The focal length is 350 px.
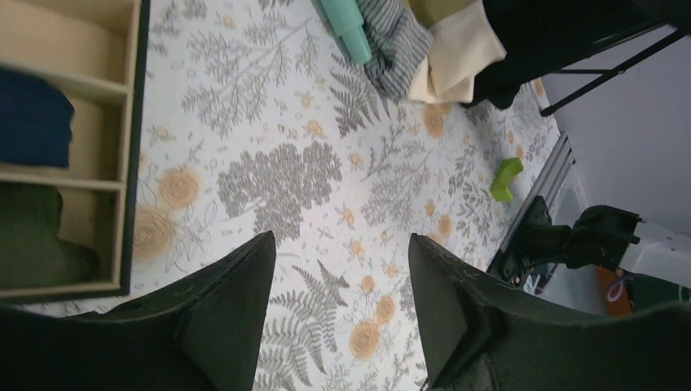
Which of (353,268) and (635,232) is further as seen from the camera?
(635,232)

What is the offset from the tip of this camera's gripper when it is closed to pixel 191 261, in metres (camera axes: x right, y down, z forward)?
(-0.118, 0.029, 0.120)

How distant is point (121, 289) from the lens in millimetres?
200

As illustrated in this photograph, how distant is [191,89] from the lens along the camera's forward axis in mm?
279

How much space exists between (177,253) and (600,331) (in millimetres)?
274

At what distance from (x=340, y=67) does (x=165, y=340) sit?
359mm

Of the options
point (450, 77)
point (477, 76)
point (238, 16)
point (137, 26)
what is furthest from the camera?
point (477, 76)

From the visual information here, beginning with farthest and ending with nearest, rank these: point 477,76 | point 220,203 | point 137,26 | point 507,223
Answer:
point 507,223 > point 477,76 > point 220,203 > point 137,26

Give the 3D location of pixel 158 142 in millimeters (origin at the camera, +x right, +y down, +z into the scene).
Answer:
(-142, -42, 261)

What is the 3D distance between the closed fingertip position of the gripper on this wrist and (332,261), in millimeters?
208

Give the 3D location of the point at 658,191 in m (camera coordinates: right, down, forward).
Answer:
(0.649, -0.017, 0.722)

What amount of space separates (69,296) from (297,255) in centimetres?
17.4

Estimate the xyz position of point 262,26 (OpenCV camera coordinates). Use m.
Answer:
(-0.078, -0.160, 0.323)

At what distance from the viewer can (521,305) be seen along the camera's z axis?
0.074 metres

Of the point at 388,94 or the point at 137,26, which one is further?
the point at 388,94

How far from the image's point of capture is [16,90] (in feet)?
0.586

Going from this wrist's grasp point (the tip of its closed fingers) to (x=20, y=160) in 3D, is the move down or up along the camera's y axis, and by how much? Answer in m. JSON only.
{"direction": "up", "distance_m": 0.038}

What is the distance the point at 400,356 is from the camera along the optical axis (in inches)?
15.77

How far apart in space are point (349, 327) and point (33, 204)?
27.5cm

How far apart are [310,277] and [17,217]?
0.713 feet

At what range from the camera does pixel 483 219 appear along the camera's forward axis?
532 millimetres

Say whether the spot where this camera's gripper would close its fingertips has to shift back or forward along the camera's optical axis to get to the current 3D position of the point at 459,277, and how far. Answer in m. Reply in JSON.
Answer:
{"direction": "back", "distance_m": 0.055}

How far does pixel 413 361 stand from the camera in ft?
1.358

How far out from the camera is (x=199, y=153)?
0.915 ft

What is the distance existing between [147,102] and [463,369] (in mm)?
273

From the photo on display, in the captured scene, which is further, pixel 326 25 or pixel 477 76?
pixel 477 76

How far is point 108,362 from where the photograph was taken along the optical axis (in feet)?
0.167
